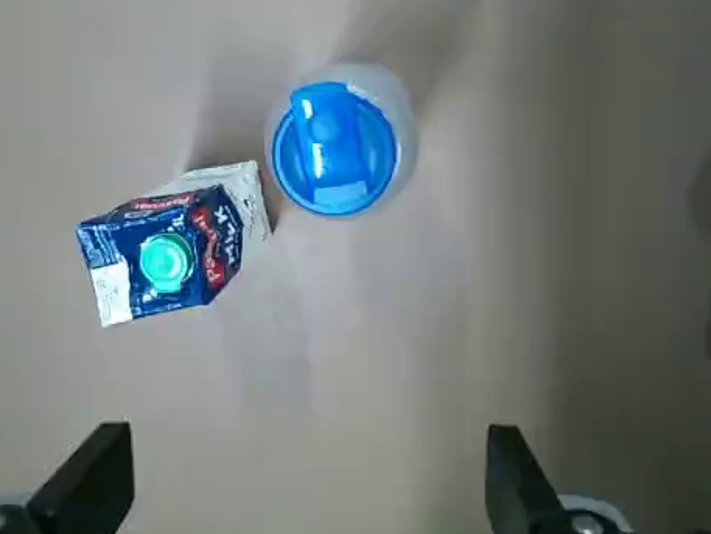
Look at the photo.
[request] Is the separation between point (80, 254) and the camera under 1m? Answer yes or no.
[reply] yes
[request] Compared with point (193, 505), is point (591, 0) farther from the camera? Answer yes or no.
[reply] no
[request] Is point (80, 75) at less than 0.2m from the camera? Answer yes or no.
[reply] no
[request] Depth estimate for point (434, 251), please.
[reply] 0.566m
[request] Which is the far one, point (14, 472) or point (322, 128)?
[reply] point (14, 472)
